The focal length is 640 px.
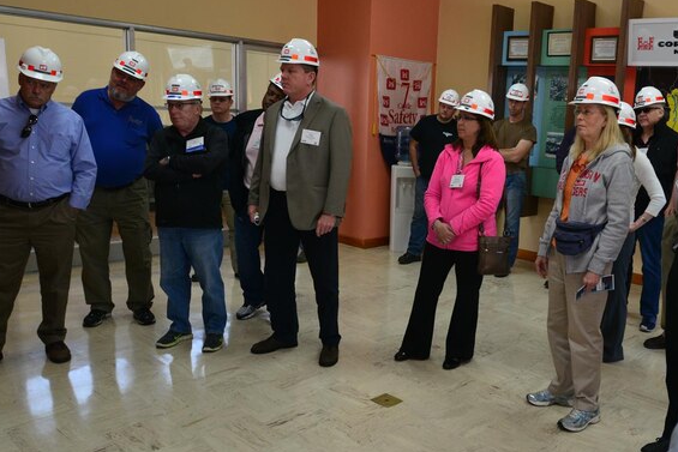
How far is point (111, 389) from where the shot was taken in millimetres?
3549

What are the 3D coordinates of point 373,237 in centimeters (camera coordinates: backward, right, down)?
(-699, 41, 13)

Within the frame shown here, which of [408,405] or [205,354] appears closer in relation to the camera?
[408,405]

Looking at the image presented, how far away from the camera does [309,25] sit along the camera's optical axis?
23.3ft

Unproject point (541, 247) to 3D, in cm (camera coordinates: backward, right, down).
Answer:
(-303, 101, 11)

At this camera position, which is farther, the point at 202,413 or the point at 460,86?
the point at 460,86

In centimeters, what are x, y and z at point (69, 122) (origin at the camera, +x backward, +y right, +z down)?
(-378, -140, -54)

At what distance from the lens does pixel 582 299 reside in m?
2.78

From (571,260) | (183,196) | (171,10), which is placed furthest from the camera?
(171,10)

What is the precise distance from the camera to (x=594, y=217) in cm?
273

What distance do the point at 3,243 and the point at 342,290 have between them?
7.94 feet

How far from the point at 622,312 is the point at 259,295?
8.11 ft

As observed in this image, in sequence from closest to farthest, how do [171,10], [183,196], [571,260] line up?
[571,260] < [183,196] < [171,10]

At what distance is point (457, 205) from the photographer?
11.4ft

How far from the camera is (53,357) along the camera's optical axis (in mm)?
3912

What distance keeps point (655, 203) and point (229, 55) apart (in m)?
4.49

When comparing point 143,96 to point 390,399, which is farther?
point 143,96

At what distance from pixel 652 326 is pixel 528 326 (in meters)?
0.89

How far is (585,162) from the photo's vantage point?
2827 mm

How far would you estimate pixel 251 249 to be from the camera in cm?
451

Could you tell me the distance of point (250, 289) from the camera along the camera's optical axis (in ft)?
15.2

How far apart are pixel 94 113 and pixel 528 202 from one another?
3719 mm

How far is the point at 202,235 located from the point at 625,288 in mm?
2585
